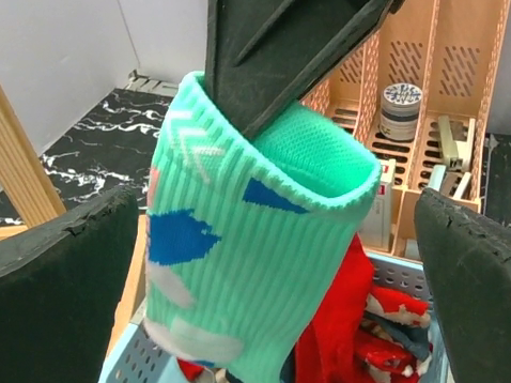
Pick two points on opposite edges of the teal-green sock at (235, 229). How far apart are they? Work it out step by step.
Physical size ≈ 7.5 cm
Edges: (150, 189), (332, 275)
Size in pixels = √((332 - 150)² + (275 - 189)²) = 201 px
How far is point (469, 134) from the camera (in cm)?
68.2
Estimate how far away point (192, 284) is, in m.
0.184
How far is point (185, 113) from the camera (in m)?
0.154
